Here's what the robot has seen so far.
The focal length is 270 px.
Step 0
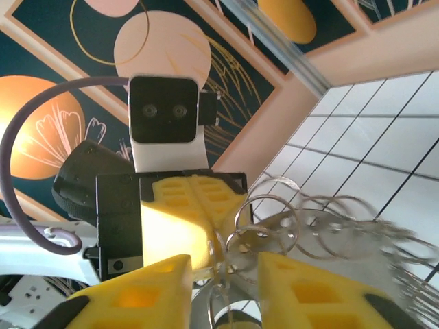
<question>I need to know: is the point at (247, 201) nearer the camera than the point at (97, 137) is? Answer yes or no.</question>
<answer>yes</answer>
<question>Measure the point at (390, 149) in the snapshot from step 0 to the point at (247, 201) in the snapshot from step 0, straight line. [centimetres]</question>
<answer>40.5</answer>
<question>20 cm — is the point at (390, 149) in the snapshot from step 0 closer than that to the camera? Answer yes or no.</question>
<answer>no</answer>
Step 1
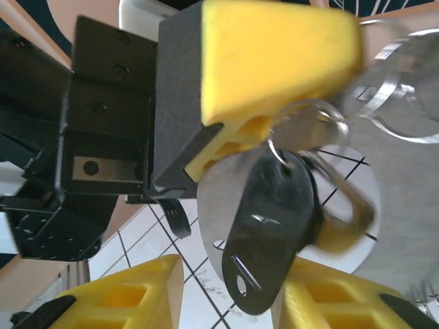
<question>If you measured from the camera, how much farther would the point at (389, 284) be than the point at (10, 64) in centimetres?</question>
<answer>12.0</answer>
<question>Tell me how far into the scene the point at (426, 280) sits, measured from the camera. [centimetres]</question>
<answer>26.2</answer>
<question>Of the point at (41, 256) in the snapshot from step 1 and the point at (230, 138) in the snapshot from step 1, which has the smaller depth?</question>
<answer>point at (230, 138) in the snapshot from step 1</answer>
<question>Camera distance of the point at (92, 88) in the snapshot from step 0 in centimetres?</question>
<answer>69.3</answer>
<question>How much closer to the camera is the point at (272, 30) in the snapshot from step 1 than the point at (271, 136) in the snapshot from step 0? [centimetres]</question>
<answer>74.9</answer>
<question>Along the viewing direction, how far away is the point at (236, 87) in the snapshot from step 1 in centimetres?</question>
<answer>6.5</answer>
